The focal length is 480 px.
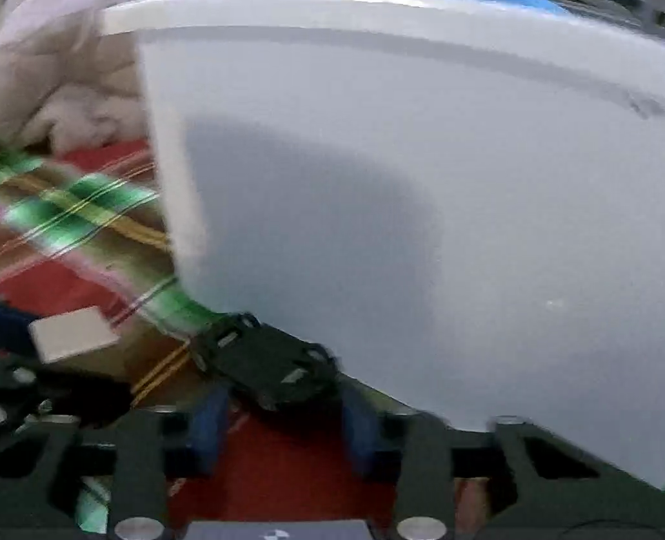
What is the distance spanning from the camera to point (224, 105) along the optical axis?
153mm

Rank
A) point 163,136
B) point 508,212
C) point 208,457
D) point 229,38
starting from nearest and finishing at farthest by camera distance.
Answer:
1. point 208,457
2. point 508,212
3. point 229,38
4. point 163,136

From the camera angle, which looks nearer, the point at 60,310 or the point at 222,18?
the point at 222,18

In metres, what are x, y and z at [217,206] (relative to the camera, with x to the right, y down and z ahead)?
(-0.044, -0.025, 0.183)

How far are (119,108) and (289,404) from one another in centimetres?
39.5

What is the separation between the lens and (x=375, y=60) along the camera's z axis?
0.114 meters

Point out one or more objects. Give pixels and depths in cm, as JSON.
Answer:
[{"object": "cube", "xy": [71, 334], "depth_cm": 15.4}, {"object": "tub wall", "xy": [450, 229], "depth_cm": 12.8}, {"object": "black toy car", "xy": [270, 365], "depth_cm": 16.4}]

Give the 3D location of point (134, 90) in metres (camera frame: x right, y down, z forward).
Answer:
(-0.190, -0.178, 0.419)

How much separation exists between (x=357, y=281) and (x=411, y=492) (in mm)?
95

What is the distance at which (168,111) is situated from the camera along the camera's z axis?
173 millimetres

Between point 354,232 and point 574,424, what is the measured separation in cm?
9.3

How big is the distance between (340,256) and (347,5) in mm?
79

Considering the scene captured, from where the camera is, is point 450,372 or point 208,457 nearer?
point 208,457

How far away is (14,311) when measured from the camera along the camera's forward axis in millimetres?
156

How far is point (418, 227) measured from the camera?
5.25 inches

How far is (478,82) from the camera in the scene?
102mm

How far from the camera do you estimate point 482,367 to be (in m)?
0.144

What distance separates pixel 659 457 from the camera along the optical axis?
117 millimetres
